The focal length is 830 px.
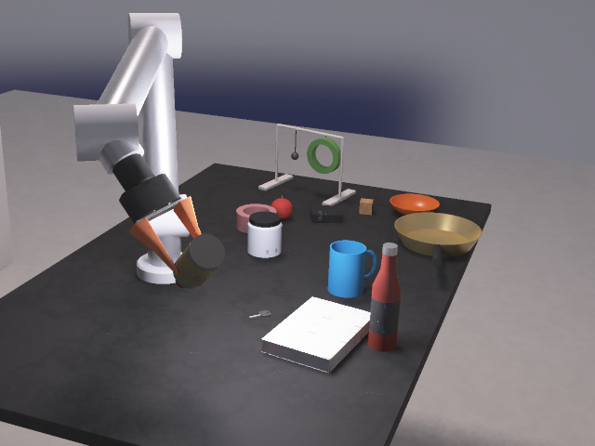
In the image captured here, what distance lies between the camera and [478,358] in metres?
3.55

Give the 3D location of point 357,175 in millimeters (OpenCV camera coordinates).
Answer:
(418, -334, 5817)

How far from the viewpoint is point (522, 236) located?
485.9cm

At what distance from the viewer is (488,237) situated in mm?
4828

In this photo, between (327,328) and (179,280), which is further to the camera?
(327,328)

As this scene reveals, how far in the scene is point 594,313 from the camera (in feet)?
13.05

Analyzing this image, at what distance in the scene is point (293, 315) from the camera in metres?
1.82

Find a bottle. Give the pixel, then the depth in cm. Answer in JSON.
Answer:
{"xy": [385, 303], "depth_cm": 171.1}

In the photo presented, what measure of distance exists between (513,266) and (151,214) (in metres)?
3.26

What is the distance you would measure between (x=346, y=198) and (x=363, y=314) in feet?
2.73

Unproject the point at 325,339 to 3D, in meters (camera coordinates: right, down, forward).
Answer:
(0.059, 0.242, 1.730)

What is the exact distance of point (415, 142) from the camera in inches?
261.36

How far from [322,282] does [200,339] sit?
40.4 centimetres

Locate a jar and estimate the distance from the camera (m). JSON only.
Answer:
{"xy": [264, 235], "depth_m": 2.145}

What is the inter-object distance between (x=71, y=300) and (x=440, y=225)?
106.4cm

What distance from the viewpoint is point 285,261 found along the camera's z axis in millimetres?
2165

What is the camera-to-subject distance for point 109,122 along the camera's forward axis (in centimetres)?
153.2

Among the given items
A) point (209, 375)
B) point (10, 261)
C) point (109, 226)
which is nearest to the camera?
point (209, 375)
